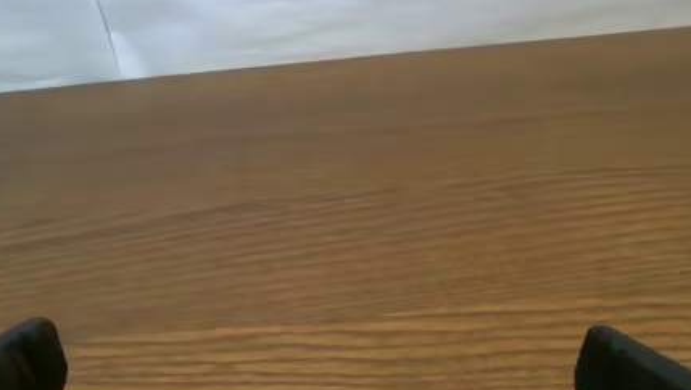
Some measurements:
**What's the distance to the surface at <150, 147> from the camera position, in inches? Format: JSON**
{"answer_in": 19.2}

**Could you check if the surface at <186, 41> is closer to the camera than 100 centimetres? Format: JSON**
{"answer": true}

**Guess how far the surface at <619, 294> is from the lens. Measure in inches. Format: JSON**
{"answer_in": 12.5}

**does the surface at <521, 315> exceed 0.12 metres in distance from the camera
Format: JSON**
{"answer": true}

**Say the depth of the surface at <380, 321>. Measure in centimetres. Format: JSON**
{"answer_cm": 30.8}

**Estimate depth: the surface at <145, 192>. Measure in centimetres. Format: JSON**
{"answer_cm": 42.8}

